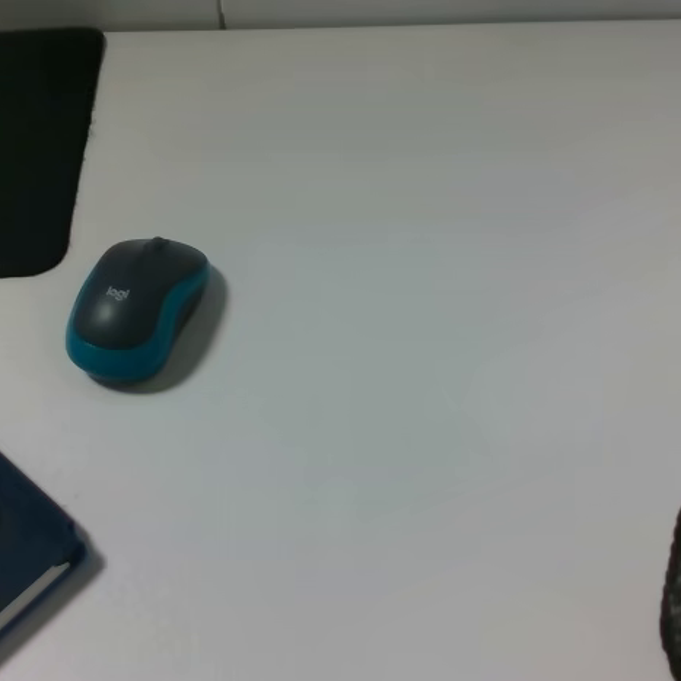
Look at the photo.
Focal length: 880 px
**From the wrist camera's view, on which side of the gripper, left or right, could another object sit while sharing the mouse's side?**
left

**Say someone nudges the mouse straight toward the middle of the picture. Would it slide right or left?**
right

